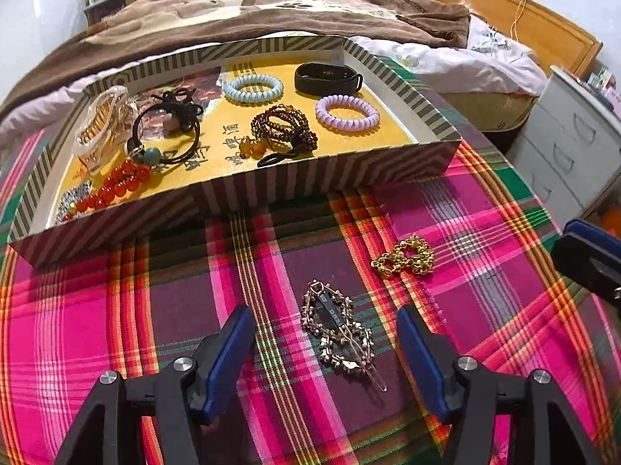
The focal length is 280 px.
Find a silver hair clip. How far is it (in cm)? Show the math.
Position in the image: (337, 328)
Endpoints: (318, 352), (366, 326)
Span in the image = sqrt((366 - 318)**2 + (352 - 326)**2) = 55 px
Real span ~ 2.5 cm
Depth = focal length * real span / span in the image = 280 * 2.5 / 55 = 12.7 cm
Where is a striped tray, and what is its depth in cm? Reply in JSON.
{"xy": [285, 188], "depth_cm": 14.9}
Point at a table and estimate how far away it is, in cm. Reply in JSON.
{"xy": [106, 326], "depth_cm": 10.6}
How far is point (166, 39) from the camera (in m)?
0.446
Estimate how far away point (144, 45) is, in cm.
43.5
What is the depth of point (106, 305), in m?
0.112
